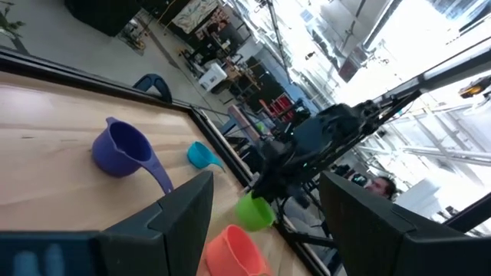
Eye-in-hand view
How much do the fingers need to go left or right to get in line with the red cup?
Left by 1.1 inches

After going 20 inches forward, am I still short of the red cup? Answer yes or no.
No

